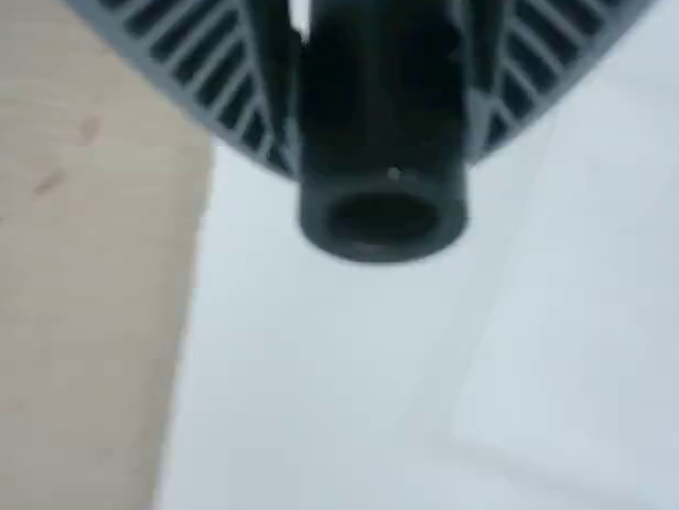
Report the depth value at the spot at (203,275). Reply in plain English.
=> In this image, the depth of the spot at (203,275) is roughly 30cm.
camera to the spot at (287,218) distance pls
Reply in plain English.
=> The camera sees the spot at (287,218) at a depth of 31cm.
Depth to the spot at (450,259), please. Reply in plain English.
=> The range from the camera to the spot at (450,259) is 33cm.
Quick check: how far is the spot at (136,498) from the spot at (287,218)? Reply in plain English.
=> A straight line from the spot at (136,498) to the spot at (287,218) would be 18cm long.
